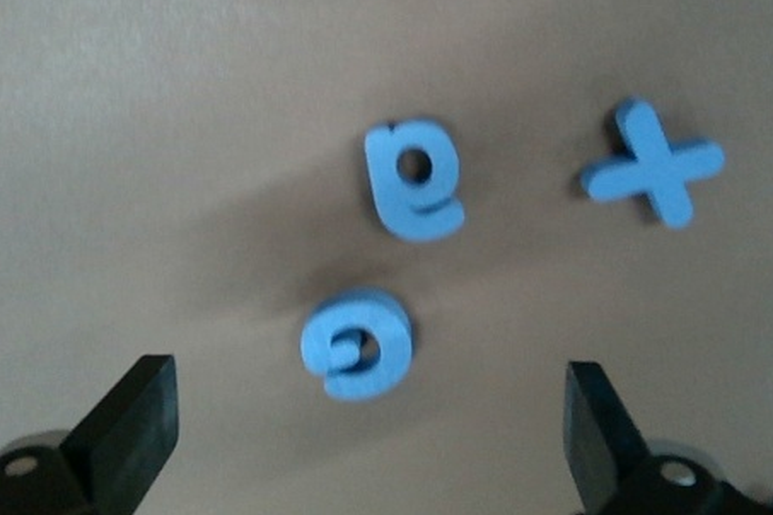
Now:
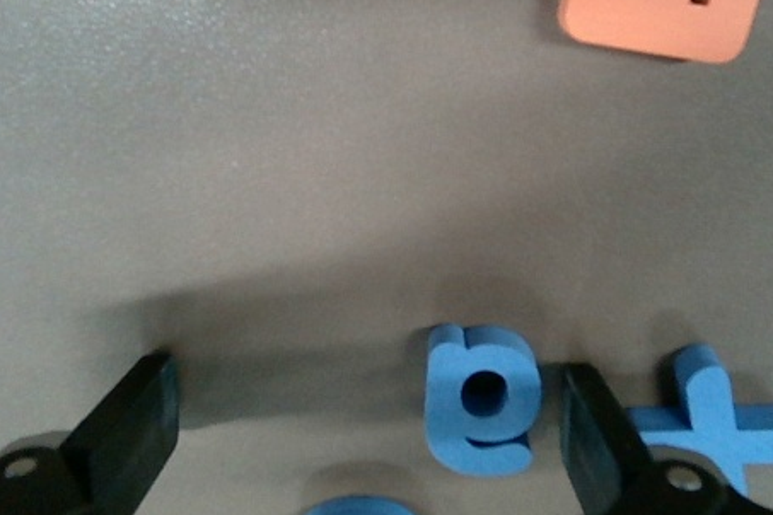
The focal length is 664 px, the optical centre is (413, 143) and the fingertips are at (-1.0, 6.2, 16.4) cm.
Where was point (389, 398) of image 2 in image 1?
[346, 197]
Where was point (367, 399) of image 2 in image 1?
[329, 203]
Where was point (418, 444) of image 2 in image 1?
[377, 228]
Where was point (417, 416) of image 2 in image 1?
[370, 205]
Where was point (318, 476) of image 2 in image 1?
[306, 280]
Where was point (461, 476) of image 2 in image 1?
[415, 244]
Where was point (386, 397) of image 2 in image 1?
[344, 197]
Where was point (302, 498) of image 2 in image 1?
[298, 304]
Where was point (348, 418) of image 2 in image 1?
[319, 223]
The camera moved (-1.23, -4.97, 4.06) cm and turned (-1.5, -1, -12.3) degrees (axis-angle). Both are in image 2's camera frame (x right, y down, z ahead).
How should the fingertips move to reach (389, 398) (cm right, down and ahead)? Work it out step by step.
Same point in image 1: (346, 197)
Lens distortion: small
With the camera's turn undone = (346, 197) rotated by (1.5, 1, 12.3) degrees = (350, 165)
Parallax in y = 165 − 398 = -233 px
Pixels from centre = 165 − 143 = 22 px
Depth = (focal length × move down − pixels from centre × move ahead) / parallax = (664 × (-4.97) − 22 × 4.06) / (-233) = (-3300.08 − 89.32) / (-233) = -3389.4 / (-233) = 14.5 cm
Right of the camera = (x − centre x) × depth / focal length = (389 − 413) × 14.5 / 664 = -0.5 cm
Down from the camera = (y − centre y) × depth / focal length = (398 − 143) × 14.5 / 664 = 5.6 cm
From the fingertips = (right, down, depth) − fingertips = (-0.5, 5.6, 14.5) − (-1.0, 6.2, 16.4) = (0.5, -0.6, -1.9) cm
Between the fingers? yes
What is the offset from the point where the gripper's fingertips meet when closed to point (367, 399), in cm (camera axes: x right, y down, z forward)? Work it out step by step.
Same point in image 1: (329, 203)
Lens distortion: small
With the camera's turn undone = (329, 203) rotated by (1.5, 1, 12.3) degrees = (332, 168)
Parallax in y = 168 − 399 = -231 px
Pixels from centre = 168 − 143 = 25 px
Depth = (focal length × move down − pixels from centre × move ahead) / parallax = (664 × (-4.97) − 25 × 4.06) / (-231) = (-3300.08 − 101.5) / (-231) = -3401.58 / (-231) = 14.7 cm
Right of the camera = (x − centre x) × depth / focal length = (367 − 413) × 14.7 / 664 = -1.0 cm
Down from the camera = (y − centre y) × depth / focal length = (399 − 143) × 14.7 / 664 = 5.7 cm
From the fingertips = (right, down, depth) − fingertips = (-1.0, 5.7, 14.7) − (-1.0, 6.2, 16.4) = (0.0, -0.5, -1.7) cm
Between the fingers? yes
